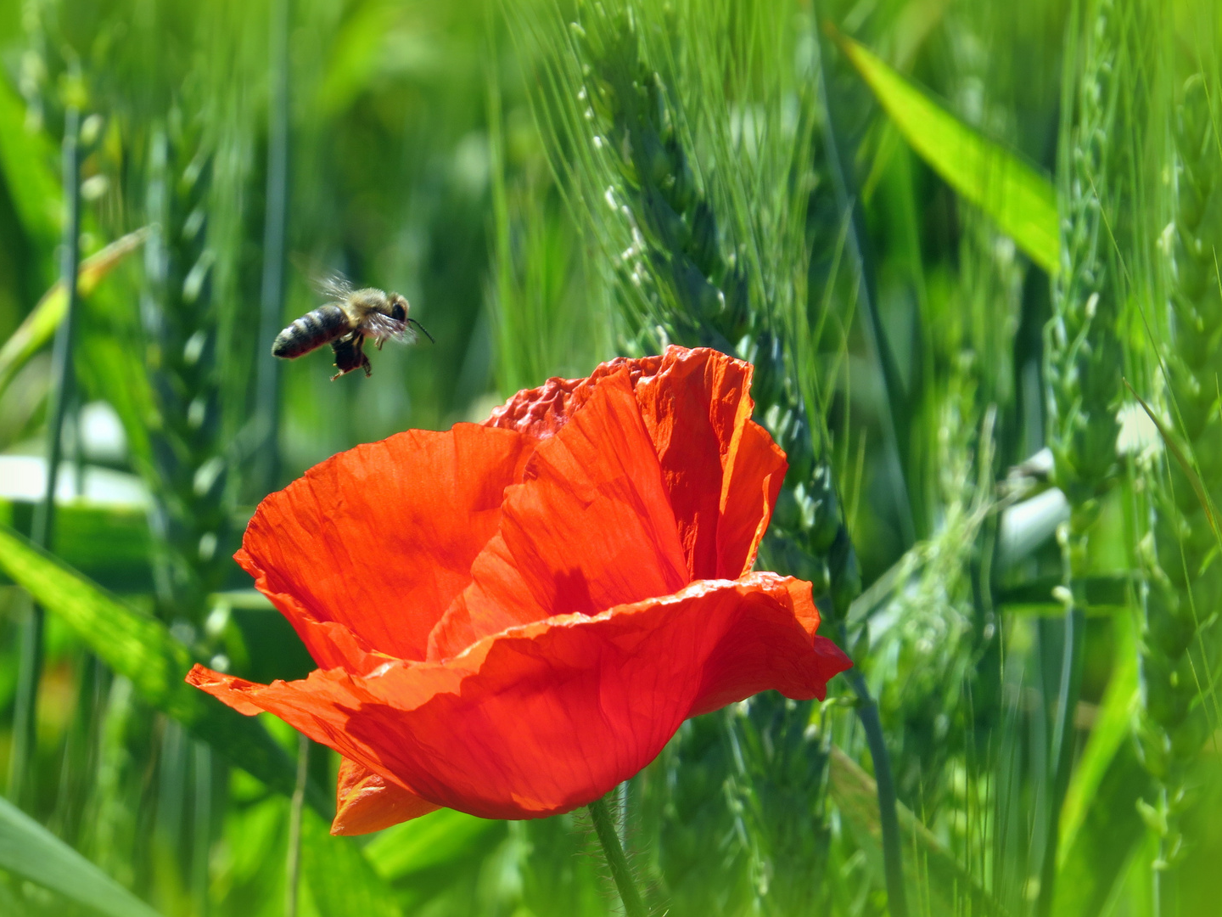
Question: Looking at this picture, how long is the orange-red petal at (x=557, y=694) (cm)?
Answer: 6 cm

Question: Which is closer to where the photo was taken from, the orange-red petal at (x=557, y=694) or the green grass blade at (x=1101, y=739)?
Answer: the orange-red petal

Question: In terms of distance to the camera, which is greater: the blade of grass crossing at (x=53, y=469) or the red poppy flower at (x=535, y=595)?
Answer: the blade of grass crossing

